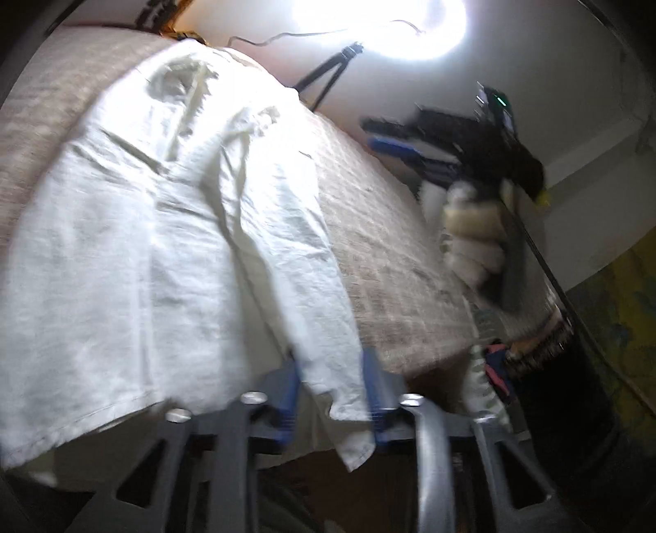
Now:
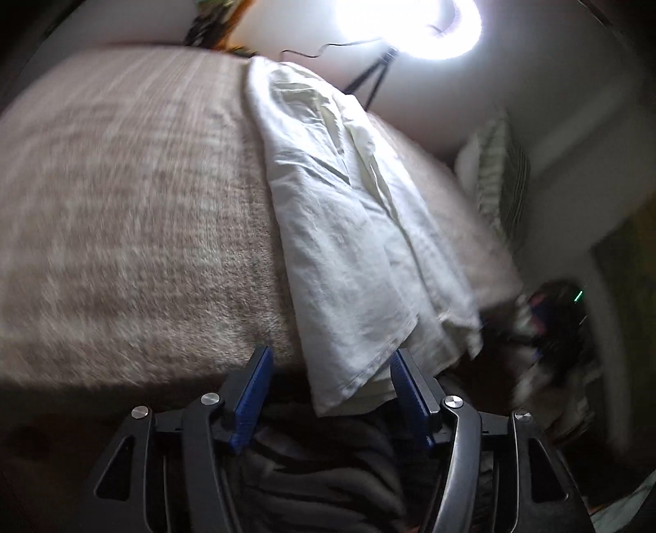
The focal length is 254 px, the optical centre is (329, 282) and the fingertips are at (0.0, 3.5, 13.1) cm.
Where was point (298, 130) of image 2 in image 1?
[136, 108]
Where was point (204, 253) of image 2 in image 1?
out of view
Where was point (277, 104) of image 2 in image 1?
[150, 83]
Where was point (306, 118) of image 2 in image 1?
[170, 96]
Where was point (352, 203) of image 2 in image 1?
[120, 199]
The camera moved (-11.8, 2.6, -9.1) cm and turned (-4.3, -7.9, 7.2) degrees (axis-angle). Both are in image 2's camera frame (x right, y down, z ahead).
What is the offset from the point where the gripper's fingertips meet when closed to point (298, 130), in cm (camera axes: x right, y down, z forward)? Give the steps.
Match in image 1: (136, 108)
Lens distortion: too large to triangulate
Depth by eye ≈ 20.5 cm
Right of the camera ≈ -2.9 cm
Down from the camera ≈ -14.1 cm
From the fingertips = (right, down, depth) - fingertips = (-2.9, -14.1, 20.5) - (0.0, 3.5, 13.1) = (-2.9, -17.6, 7.4) cm
Between the fingers? no
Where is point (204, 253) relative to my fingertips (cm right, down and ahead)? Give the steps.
Match in image 1: out of view, so can't triangulate
Depth by eye ≈ 12.6 cm
Right of the camera ≈ -6.8 cm
Down from the camera ≈ -1.6 cm
From the fingertips = (right, down, depth) - fingertips = (-6.8, -1.6, 12.6) - (0.0, 3.5, 13.1) = (-6.8, -5.1, -0.5) cm
Between the fingers? no
